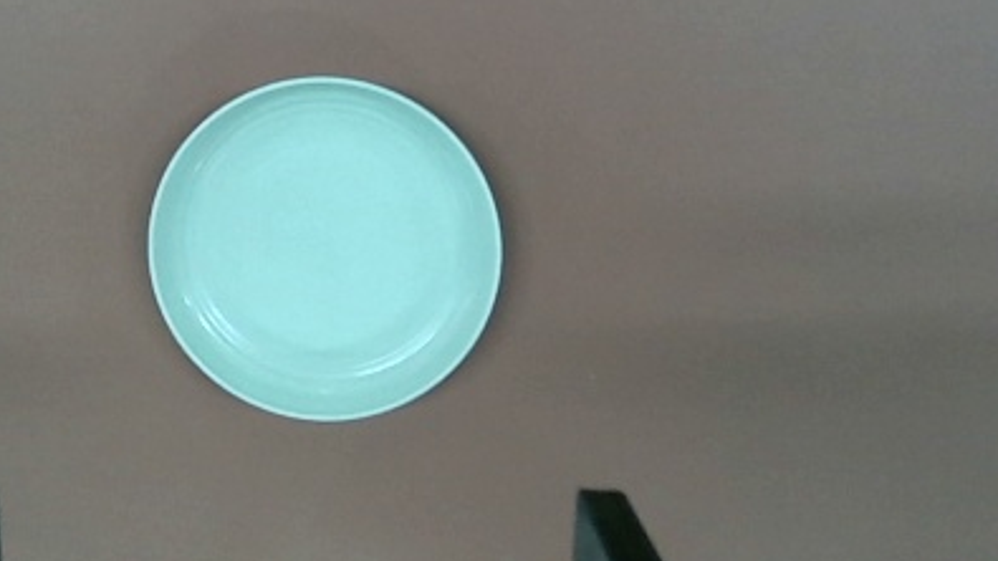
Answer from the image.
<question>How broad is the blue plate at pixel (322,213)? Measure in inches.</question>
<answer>about 7.8 inches</answer>
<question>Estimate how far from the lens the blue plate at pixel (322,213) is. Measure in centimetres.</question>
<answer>about 56.5 centimetres</answer>
